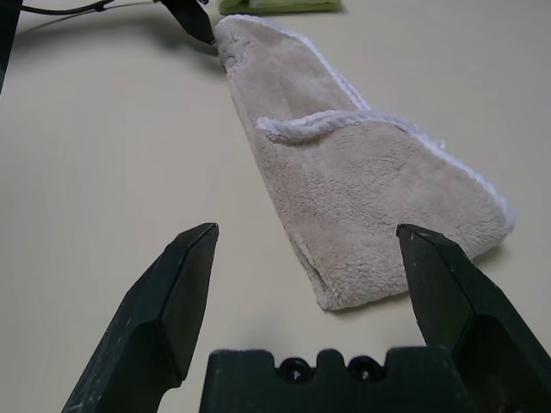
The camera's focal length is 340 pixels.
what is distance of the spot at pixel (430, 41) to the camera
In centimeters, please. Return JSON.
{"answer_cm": 44.4}
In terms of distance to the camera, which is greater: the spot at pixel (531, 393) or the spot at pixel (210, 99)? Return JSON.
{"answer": "spot at pixel (210, 99)"}
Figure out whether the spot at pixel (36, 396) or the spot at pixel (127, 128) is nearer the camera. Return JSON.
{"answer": "spot at pixel (36, 396)"}
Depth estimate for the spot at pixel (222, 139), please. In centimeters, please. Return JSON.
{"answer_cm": 27.7}
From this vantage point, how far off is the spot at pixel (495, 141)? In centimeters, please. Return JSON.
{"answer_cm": 31.5}
